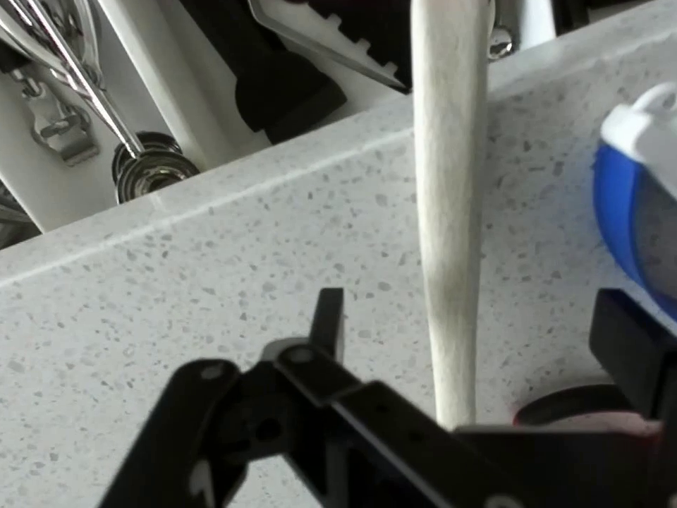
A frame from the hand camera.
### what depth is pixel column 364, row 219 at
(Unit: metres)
0.166 metres or so.

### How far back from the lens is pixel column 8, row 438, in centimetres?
About 21.5 centimetres.

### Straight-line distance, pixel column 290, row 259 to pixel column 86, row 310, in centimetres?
Somewhere around 7.3 centimetres.

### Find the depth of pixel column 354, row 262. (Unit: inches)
Approximately 6.9 inches.

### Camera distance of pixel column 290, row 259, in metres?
About 0.173 metres.

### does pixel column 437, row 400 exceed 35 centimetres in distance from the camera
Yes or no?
No.

